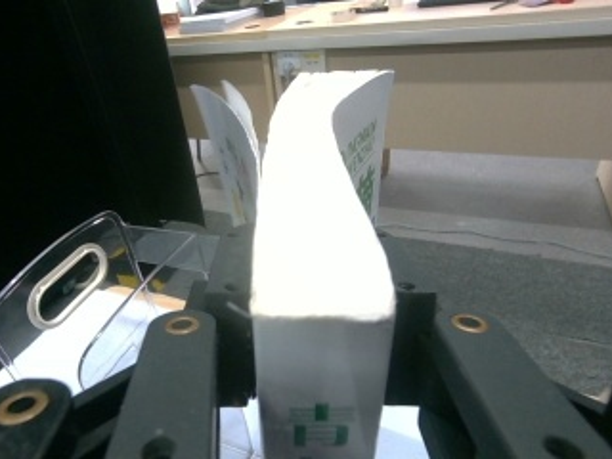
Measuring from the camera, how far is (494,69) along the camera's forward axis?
1230 millimetres

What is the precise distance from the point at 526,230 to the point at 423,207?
1.238 feet

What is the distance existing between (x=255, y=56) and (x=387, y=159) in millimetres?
860

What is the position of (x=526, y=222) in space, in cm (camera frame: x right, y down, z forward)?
(81.9, -2.5, 163.5)

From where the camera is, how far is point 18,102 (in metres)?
1.087

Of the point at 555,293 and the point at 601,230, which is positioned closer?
the point at 555,293

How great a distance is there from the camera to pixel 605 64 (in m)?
1.147

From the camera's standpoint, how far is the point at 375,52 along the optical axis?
1301mm

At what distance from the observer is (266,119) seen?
1.561 m

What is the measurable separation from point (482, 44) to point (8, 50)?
129.5cm

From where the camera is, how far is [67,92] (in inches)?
48.19

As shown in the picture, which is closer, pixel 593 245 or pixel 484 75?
pixel 484 75

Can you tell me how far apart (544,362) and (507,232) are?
22.58 inches

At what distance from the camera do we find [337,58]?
1.350 m

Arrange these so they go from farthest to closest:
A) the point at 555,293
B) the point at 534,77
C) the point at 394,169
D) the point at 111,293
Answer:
the point at 394,169
the point at 555,293
the point at 534,77
the point at 111,293

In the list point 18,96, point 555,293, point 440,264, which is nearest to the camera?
point 18,96

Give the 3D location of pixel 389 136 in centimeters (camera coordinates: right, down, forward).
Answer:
(28.0, -31.8, 145.9)

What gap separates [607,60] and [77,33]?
1413mm

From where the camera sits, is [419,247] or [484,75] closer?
[484,75]

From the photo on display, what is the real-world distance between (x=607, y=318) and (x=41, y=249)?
168.9 cm

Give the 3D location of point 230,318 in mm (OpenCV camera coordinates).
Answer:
(-14, 17, 77)

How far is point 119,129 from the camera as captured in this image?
4.264 ft

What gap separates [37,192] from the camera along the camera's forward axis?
119.0cm
